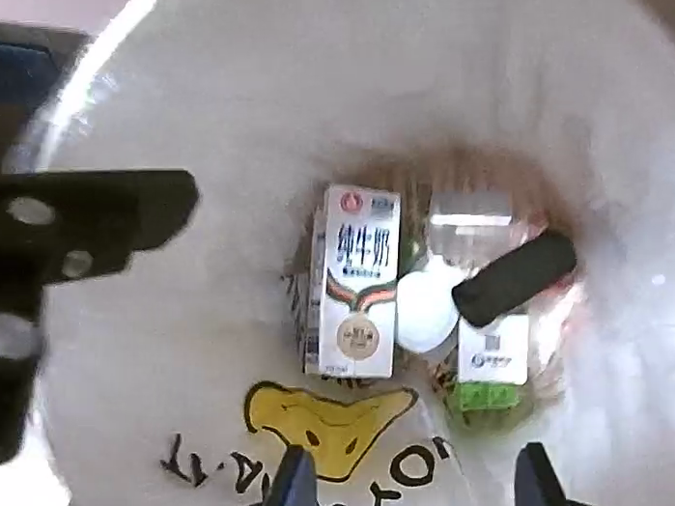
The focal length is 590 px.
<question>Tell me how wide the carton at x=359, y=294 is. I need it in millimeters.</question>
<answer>57</answer>
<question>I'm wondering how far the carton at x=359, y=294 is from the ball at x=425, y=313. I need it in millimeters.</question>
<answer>45</answer>
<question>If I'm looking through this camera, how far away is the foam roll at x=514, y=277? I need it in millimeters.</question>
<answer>374</answer>
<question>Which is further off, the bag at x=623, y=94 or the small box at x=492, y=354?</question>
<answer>small box</answer>
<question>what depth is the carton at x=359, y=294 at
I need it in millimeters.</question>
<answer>374</answer>
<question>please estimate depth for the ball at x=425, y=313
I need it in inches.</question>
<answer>15.1</answer>
